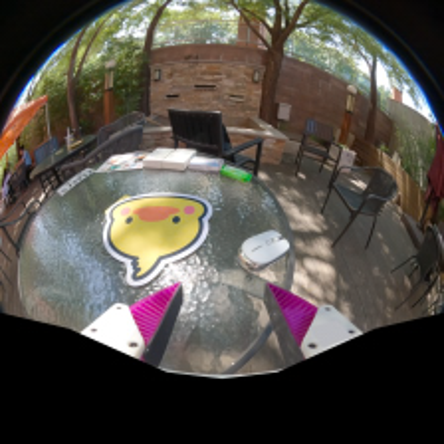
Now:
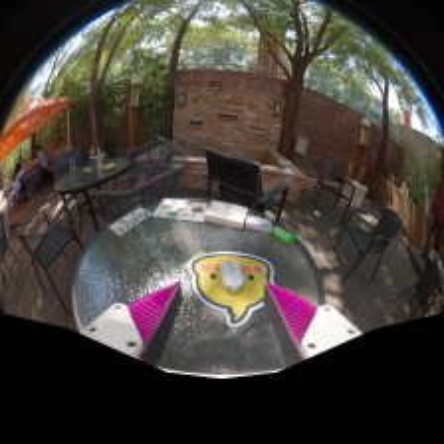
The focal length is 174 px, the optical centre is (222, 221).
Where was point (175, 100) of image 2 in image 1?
[150, 76]
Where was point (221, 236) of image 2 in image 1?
[158, 181]
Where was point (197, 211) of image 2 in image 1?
[139, 160]
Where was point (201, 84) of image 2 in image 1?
[176, 58]
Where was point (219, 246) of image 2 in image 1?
[148, 189]
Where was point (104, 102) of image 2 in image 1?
[81, 90]
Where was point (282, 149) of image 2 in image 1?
[264, 116]
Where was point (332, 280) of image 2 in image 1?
[321, 244]
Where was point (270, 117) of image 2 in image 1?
[249, 85]
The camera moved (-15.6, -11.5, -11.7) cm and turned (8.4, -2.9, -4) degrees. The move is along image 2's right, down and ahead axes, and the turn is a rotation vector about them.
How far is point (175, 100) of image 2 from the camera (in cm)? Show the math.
In image 1: (150, 76)
Lens distortion: too large to triangulate
Estimated depth ≈ 325.8 cm
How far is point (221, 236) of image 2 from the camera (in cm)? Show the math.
In image 1: (158, 181)
Lens distortion: too large to triangulate
Estimated depth ≈ 59.9 cm
